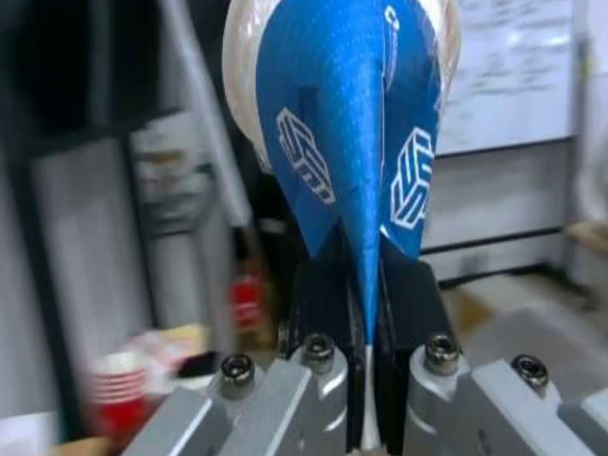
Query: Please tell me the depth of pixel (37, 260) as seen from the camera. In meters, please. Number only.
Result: 0.792
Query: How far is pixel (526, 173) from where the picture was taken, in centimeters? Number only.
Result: 278.6
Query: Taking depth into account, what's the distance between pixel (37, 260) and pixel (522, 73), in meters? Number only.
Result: 2.566
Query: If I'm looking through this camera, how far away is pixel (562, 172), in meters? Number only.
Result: 2.812
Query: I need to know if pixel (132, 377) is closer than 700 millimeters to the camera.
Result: no
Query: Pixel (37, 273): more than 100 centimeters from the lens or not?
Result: no
